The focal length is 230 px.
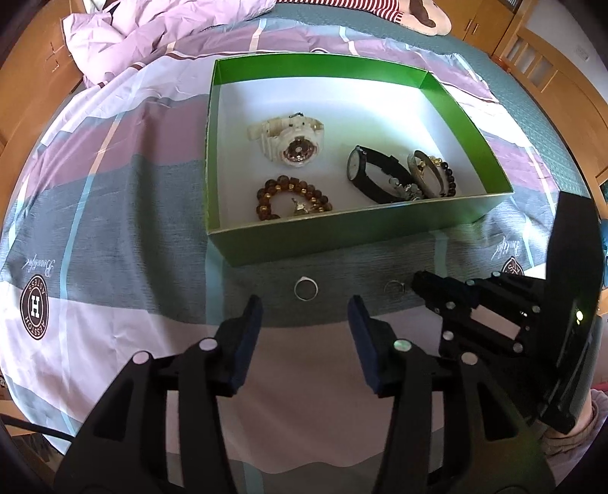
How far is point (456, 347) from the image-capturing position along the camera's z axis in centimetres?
10.8

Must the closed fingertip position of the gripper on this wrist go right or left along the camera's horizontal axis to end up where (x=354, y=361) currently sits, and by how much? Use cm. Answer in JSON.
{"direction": "right", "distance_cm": 4.0}

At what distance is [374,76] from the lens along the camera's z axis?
0.237 meters

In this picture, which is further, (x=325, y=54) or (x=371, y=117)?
(x=371, y=117)

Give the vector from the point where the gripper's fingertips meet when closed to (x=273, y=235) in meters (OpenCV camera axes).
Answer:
(-0.017, -0.039, 0.005)

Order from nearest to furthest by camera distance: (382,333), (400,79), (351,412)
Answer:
(382,333) → (351,412) → (400,79)

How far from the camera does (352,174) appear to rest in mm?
214

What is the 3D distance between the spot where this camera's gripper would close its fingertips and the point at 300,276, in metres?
0.057

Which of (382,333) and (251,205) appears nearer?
(382,333)

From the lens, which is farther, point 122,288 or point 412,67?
point 412,67

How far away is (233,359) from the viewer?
0.073m

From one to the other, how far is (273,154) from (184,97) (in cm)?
19.0

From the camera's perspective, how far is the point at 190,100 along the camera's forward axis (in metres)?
0.250

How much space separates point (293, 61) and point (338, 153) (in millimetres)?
121

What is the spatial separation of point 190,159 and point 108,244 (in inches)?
4.89

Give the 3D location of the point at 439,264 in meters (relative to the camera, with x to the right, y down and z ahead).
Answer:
(0.134, 0.022, 0.204)

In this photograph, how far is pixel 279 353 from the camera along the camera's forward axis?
16.4 cm

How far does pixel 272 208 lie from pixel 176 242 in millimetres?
91

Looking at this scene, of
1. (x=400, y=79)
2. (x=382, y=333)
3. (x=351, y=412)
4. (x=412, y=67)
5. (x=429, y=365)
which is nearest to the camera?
(x=429, y=365)

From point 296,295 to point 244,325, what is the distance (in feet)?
0.293

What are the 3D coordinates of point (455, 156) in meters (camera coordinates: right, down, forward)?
(0.192, -0.109, 0.237)

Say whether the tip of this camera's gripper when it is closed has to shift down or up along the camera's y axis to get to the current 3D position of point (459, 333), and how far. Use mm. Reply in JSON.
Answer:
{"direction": "down", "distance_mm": 21}

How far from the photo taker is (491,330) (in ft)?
0.325

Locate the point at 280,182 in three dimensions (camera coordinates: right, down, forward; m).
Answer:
(-0.021, -0.053, 0.205)

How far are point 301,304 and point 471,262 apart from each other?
188mm

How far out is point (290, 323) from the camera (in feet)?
0.567

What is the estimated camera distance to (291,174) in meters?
0.220
